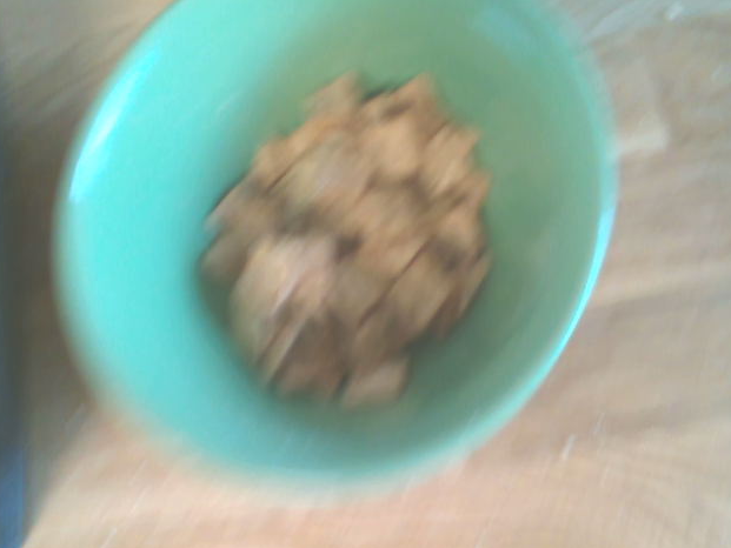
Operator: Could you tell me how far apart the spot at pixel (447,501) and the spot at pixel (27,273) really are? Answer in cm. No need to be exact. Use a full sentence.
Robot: The distance from the spot at pixel (447,501) to the spot at pixel (27,273) is 18 cm.
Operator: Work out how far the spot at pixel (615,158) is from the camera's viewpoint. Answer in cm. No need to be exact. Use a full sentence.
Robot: The camera depth at the spot at pixel (615,158) is 27 cm.
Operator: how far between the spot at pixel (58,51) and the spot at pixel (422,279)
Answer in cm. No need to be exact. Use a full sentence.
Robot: Taking depth into account, the spot at pixel (58,51) and the spot at pixel (422,279) are 17 cm apart.
